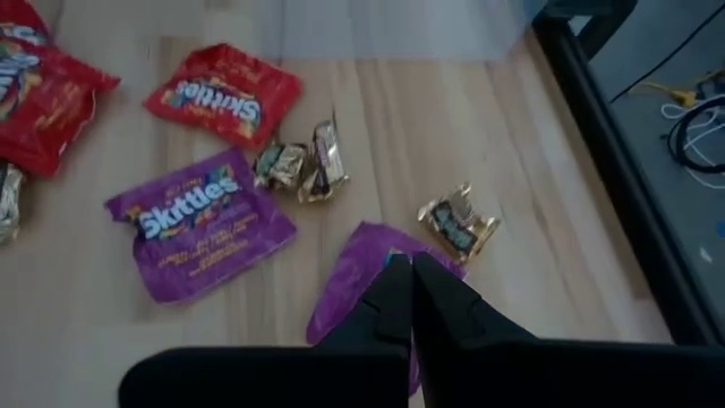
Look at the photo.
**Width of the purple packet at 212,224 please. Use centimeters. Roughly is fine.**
Approximately 8 centimeters.

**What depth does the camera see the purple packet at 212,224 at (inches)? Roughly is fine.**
Maybe 8 inches.

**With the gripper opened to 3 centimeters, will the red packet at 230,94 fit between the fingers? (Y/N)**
N

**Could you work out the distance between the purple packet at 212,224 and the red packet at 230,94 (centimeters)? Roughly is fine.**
My estimate is 9 centimeters.

